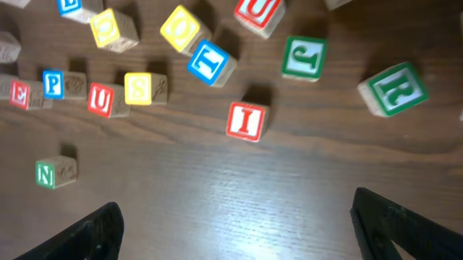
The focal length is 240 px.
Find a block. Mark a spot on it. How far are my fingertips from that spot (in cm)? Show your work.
Where the fingertips would meet: at (228, 215), depth: about 9.5 cm
Block: at (111, 24), depth: about 22.7 cm
Ahead = object depth - fingertip depth = 22.7 - 9.5 = 13.2 cm
Right of the fingertips: about -11.4 cm
Down from the fingertips: about -13.7 cm
Distance = sqrt(ahead^2 + right^2 + down^2) = sqrt(13.2^2 + (-11.4)^2 + (-13.7)^2) = 22.2 cm
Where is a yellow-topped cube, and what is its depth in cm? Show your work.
Location: (184, 31)
Edges: (169, 16), (197, 44)
Span in pixels = sqrt((197 - 169)^2 + (44 - 16)^2) = 40 px
Physical span: about 3.4 cm
Depth = focal length * physical span / span in pixels = 240 * 3.4 / 40 = 20.4 cm
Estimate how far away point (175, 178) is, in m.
0.262
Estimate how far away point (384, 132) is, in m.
0.196
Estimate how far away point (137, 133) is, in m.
0.269
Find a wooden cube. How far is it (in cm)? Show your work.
Location: (55, 168)
Edges: (56, 157), (56, 188)
Span in pixels = 188 - 157 = 31 px
Physical span: about 3.8 cm
Depth = focal length * physical span / span in pixels = 240 * 3.8 / 31 = 29.4 cm
